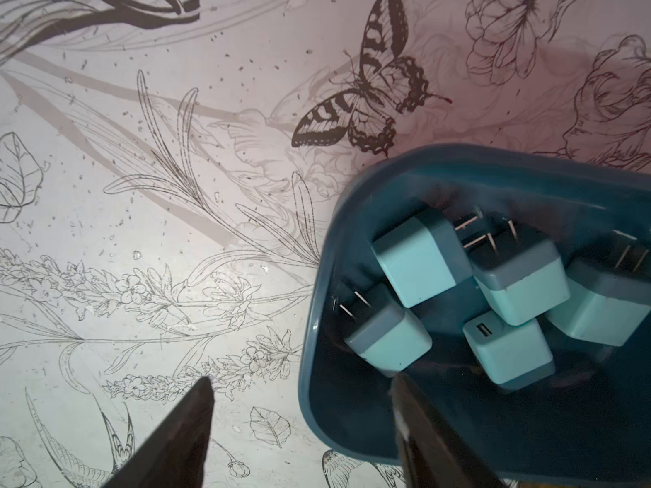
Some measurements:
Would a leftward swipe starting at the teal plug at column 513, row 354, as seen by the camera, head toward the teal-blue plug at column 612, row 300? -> no
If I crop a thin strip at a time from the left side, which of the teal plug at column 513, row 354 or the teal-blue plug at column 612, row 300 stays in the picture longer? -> the teal-blue plug
